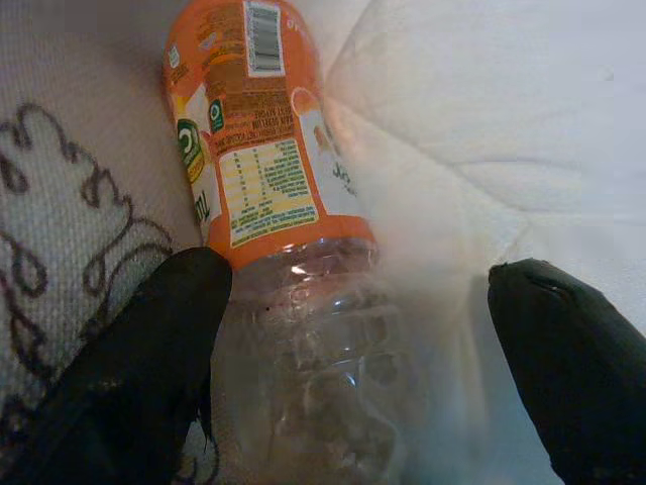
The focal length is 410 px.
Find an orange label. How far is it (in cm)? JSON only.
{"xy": [273, 186], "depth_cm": 10.8}
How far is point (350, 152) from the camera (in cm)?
14.0
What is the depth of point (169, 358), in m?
0.07
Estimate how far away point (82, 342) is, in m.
0.08
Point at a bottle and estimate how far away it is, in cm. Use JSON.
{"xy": [313, 369], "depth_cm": 9.6}
